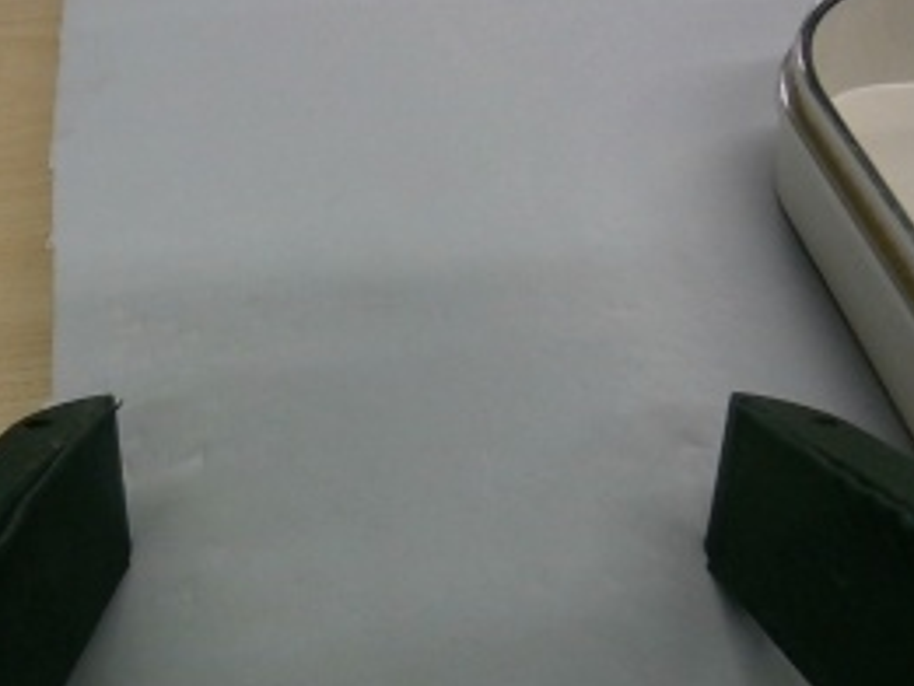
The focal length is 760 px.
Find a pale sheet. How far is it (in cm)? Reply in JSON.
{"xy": [407, 281], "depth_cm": 12.8}
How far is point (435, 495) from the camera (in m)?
0.108
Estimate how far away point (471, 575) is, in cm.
10.1
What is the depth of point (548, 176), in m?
0.141
